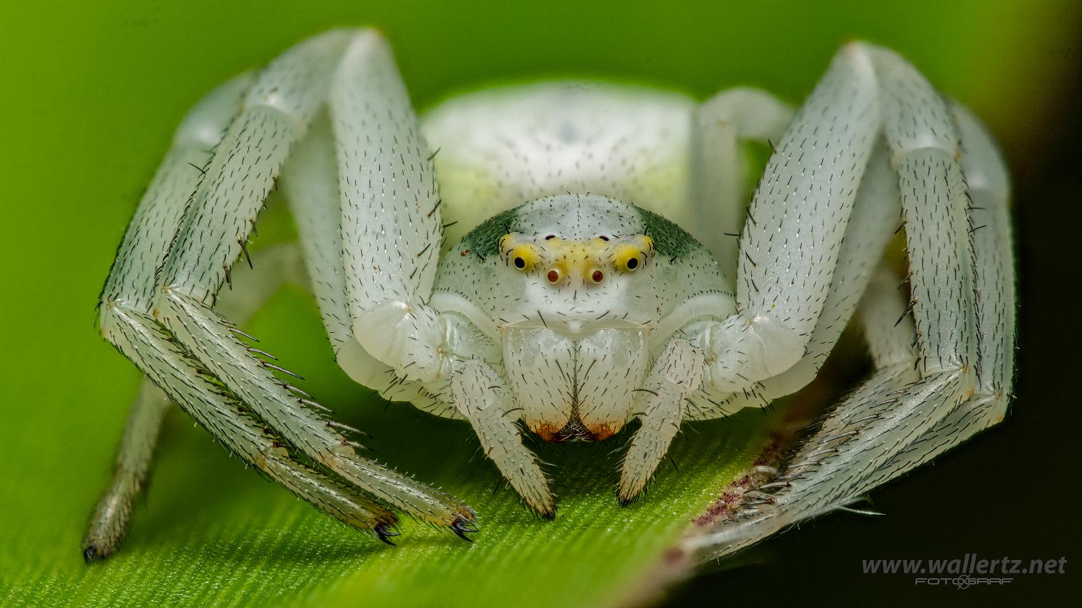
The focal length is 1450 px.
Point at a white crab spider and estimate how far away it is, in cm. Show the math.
Location: (571, 277)
Opposite edges: (104, 290), (1006, 270)
Span in the image = √((1006 − 104)² + (290 − 270)²) = 902 px
Physical span ≈ 1.0 cm
Distance from the camera = focal length × physical span / span in the image = 1450 × 1.0 / 902 = 1.6 cm
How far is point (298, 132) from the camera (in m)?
0.02
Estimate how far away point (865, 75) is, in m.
0.02
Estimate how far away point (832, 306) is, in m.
0.02
